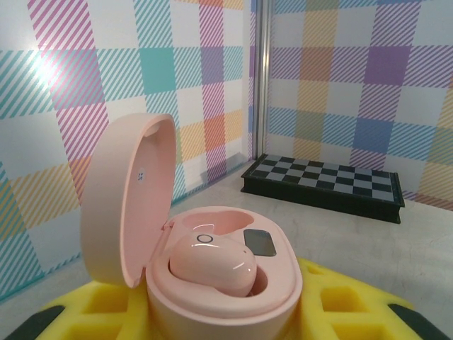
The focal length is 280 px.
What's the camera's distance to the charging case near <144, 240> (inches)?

3.3 inches.

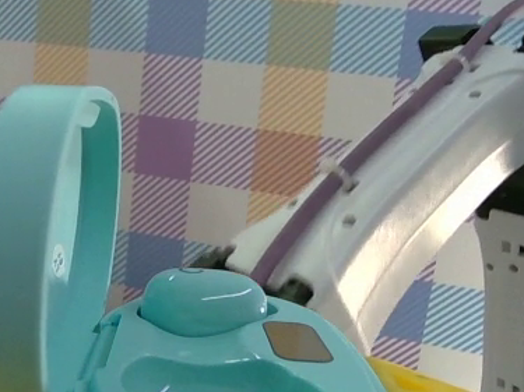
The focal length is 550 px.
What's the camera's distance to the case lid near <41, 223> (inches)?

2.1 inches.

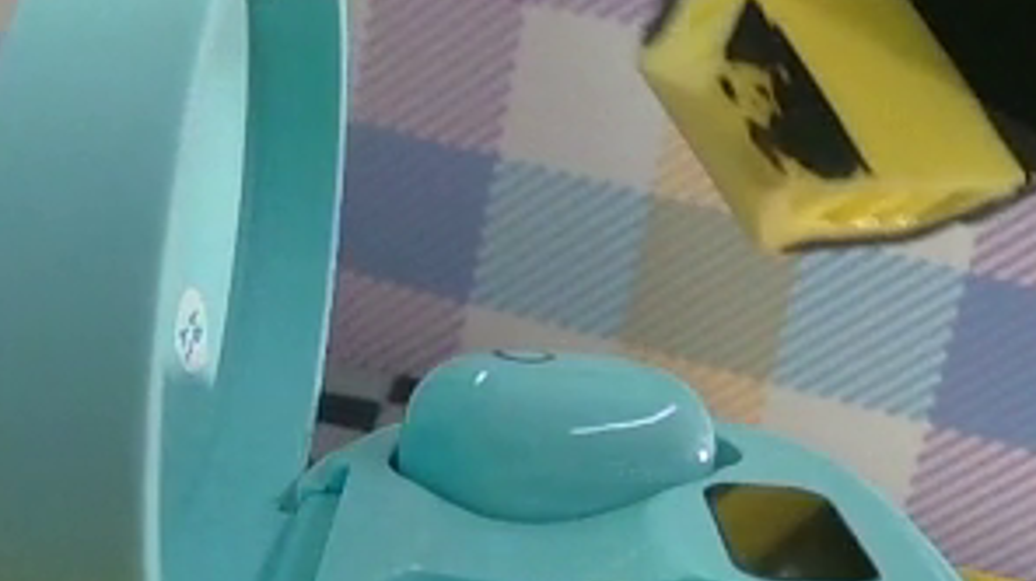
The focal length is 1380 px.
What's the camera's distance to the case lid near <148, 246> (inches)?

2.1 inches.

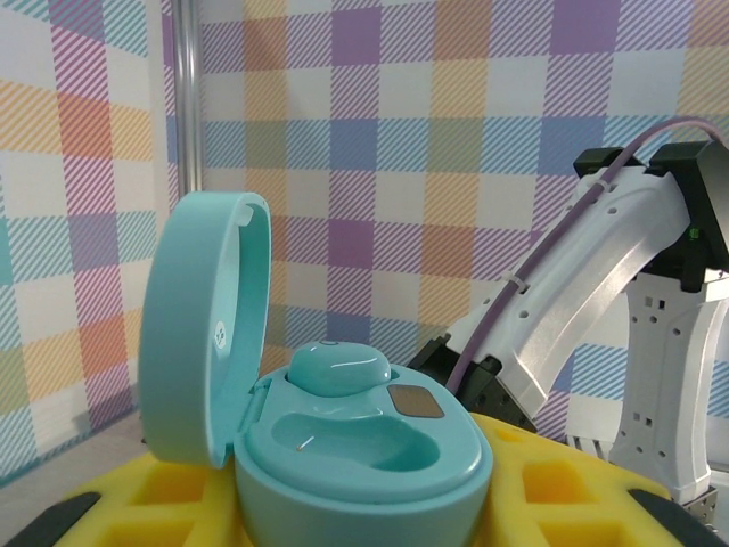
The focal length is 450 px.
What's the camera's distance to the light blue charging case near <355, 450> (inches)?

2.7 inches.

